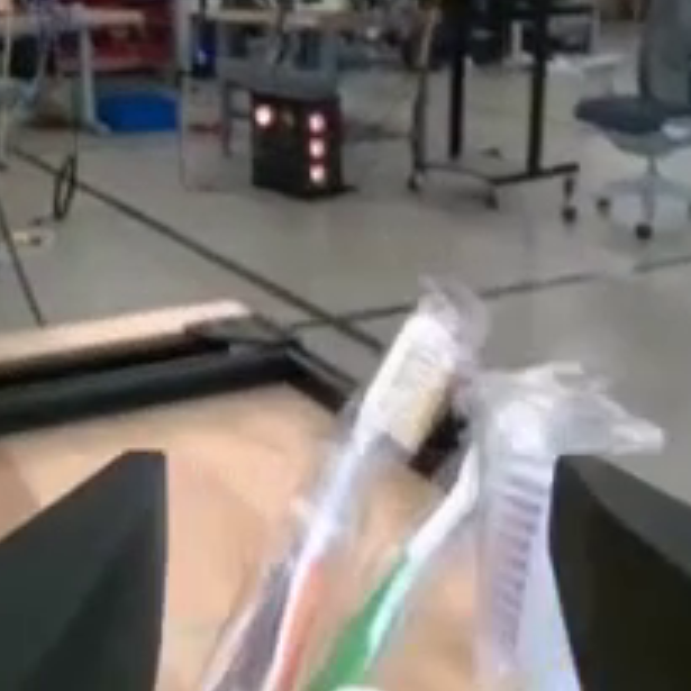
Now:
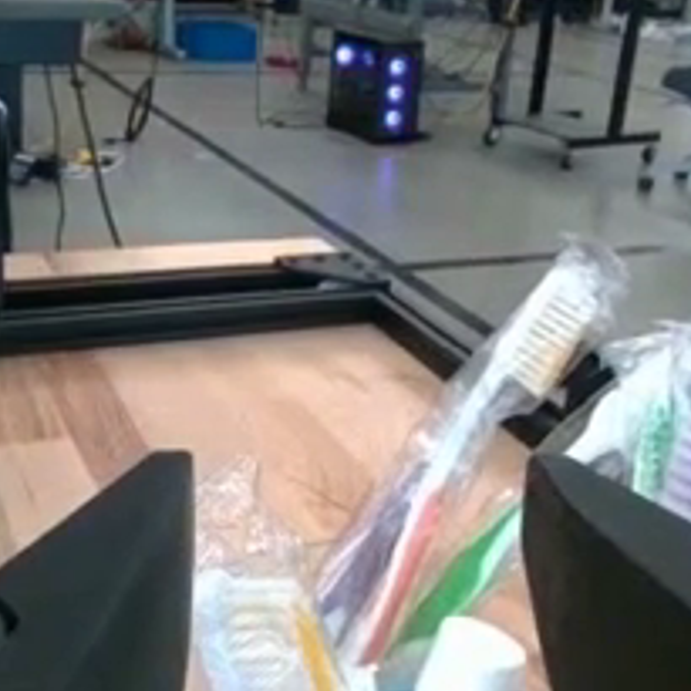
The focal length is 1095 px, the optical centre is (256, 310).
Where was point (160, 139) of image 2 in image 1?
[88, 214]
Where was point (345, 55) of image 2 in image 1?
[264, 116]
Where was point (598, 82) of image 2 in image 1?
[513, 120]
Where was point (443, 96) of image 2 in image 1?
[365, 146]
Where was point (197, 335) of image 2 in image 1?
[108, 412]
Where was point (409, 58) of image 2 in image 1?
[327, 113]
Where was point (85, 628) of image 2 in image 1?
on the gripper
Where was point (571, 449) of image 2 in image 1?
[445, 502]
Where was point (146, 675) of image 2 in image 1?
on the gripper
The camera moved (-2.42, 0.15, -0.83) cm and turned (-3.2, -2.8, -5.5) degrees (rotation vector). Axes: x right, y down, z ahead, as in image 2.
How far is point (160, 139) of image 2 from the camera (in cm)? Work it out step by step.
Same point in image 1: (88, 214)
Lens distortion: small
Corrected for the turn = (88, 214) rotated by (3.2, 2.8, 5.5) degrees = (154, 140)
Shift in x = 154 − 160 = -6 px, too small to triangulate
Estimated depth ≈ 484.0 cm
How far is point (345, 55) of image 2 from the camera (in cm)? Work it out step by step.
Same point in image 1: (264, 116)
Lens distortion: small
Corrected for the turn = (264, 116) rotated by (3.2, 2.8, 5.5) degrees = (340, 56)
Shift in x = 340 − 345 = -5 px, too small to triangulate
Estimated depth ≈ 528.5 cm
